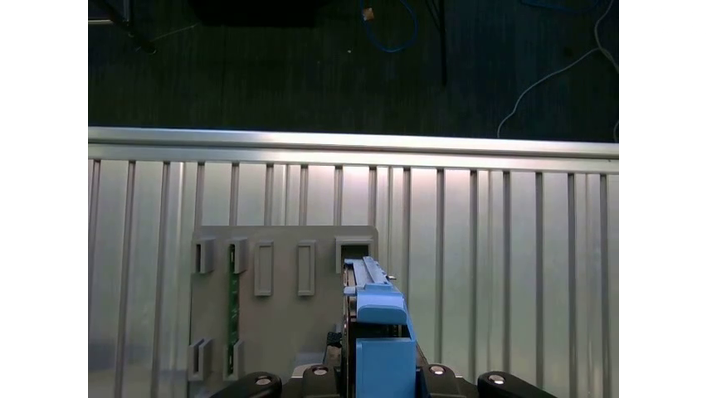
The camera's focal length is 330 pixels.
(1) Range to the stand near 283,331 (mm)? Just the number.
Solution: 355
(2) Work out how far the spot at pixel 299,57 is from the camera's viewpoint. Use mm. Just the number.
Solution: 1222
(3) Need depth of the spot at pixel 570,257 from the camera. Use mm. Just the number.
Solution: 386
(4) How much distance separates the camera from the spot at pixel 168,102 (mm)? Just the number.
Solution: 1195
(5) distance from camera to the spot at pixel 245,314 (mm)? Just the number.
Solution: 354
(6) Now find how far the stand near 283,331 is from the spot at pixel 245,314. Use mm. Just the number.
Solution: 45
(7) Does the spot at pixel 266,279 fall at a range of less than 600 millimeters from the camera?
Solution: yes
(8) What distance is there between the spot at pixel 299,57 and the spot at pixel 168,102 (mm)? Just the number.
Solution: 507
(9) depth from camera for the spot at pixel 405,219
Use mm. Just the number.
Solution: 382
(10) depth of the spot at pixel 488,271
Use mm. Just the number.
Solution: 382
